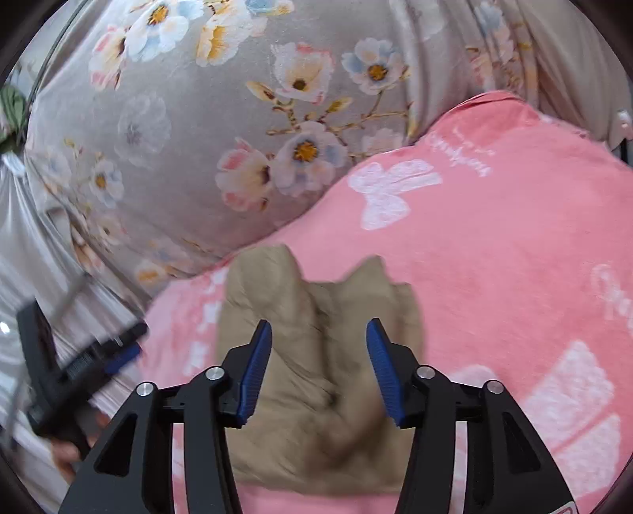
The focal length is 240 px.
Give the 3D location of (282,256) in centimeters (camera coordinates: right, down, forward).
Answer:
(-3.8, -1.1, 26.2)

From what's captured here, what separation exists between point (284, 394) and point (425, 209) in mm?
397

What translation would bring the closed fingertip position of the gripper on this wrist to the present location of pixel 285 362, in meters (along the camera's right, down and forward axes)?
(-0.032, 0.055, 0.092)

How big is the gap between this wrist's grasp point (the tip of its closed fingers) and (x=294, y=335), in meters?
0.106

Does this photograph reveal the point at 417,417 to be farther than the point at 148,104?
No

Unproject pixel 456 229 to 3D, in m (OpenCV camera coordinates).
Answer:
(0.226, -0.061, 0.352)

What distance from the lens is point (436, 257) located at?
345 mm

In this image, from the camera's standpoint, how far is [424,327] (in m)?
0.283

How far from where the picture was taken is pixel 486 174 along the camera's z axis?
14.89 inches

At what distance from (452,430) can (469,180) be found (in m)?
0.490

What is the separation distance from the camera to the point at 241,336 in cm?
26.1

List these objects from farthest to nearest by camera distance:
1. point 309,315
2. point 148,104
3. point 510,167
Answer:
point 148,104 > point 510,167 > point 309,315

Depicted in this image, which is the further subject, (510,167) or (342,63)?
(342,63)

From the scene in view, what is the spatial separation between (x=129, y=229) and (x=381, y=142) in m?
0.863

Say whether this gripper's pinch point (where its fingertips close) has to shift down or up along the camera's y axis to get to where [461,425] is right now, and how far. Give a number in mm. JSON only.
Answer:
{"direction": "down", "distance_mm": 125}

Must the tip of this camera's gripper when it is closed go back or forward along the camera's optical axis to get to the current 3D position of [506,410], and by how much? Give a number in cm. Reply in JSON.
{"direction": "back", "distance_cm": 8.0}

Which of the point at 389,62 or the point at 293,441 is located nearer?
the point at 293,441

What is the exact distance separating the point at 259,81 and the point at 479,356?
0.672m

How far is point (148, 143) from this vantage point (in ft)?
1.554

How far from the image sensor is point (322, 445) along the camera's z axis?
17.0cm

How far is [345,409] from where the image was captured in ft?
0.624

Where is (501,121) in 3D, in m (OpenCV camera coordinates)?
(0.486, -0.383, 0.428)

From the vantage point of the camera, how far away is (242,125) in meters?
0.511

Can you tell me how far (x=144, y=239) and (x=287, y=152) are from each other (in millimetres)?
569

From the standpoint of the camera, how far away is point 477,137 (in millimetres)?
471

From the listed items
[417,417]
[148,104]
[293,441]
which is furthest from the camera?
[148,104]

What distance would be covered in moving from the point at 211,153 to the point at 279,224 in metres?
0.315
